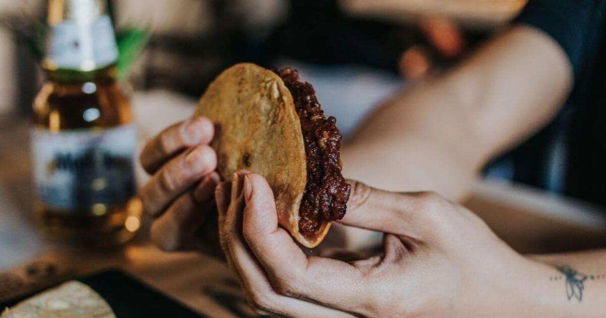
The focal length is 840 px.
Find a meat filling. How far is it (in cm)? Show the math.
Pixel: (317, 158)
Edges: (296, 70), (327, 220)
Span in the image = √((327 − 296)² + (220 − 70)²) = 153 px
True span ≈ 8.5 cm
Distance = focal length × true span / span in the image = 840 × 8.5 / 153 = 46.7 cm
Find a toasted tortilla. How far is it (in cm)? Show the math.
Pixel: (261, 137)
Edges: (228, 68), (314, 246)
Span in the image = √((314 − 228)² + (246 − 68)²) = 198 px
True span ≈ 11.8 cm
Distance = focal length × true span / span in the image = 840 × 11.8 / 198 = 50.1 cm
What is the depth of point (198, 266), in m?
0.63
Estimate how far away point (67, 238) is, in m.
0.65
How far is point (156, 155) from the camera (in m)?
0.57
